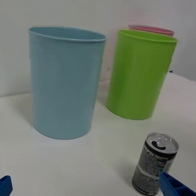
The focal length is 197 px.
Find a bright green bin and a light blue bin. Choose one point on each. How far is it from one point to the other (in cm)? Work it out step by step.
Bright green bin: pixel (139, 74), depth ≈ 51.3 cm
Light blue bin: pixel (65, 81), depth ≈ 38.3 cm
Gap across the image ≈ 18.4 cm
Depth gap = 51.3 − 38.3 = 13.0 cm
Total distance = √(gap across the image² + depth gap²) = √(18.4² + 13.0²) = 22.5 cm
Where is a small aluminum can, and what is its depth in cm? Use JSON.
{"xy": [154, 164], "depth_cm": 31.1}
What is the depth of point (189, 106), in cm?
70.3
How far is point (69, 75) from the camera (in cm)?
37.7
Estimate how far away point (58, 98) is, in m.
0.404
